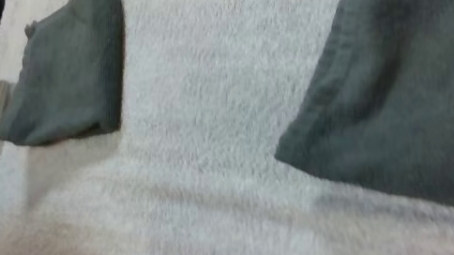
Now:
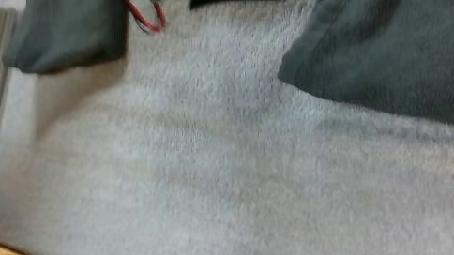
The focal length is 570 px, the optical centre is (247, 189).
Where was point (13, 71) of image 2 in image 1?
[5, 144]
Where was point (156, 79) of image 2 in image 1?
[151, 152]
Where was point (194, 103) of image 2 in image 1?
[190, 176]
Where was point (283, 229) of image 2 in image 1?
out of view
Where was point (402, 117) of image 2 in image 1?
[399, 196]
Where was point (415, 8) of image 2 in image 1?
[406, 91]
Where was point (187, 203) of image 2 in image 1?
out of view
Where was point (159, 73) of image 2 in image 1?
[155, 146]
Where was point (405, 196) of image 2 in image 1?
out of view
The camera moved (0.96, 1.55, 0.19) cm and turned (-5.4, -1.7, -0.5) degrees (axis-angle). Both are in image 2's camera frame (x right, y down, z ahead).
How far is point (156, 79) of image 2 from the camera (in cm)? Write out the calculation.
Same point in image 1: (151, 152)
Lens distortion: small
Corrected for the turn = (151, 152) rotated by (5.4, 1.7, 0.5) degrees = (168, 97)
Disparity in y = 97 − 79 = 18 px
Pixels from centre = 97 − 189 = -92 px
Depth = (focal length × move down − pixels from centre × move ahead) / disparity = (570 × 1.55 − (-92) × 0.19) / 18 = (883.5 − (-17.48)) / 18 = 900.98 / 18 = 50.1 cm
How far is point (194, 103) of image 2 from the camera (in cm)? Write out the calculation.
Same point in image 1: (190, 176)
Lens distortion: small
Corrected for the turn = (190, 176) rotated by (5.4, 1.7, 0.5) degrees = (207, 122)
Disparity in y = 122 − 103 = 19 px
Pixels from centre = 122 − 189 = -67 px
Depth = (focal length × move down − pixels from centre × move ahead) / disparity = (570 × 1.55 − (-67) × 0.19) / 19 = (883.5 − (-12.73)) / 19 = 896.23 / 19 = 47.2 cm
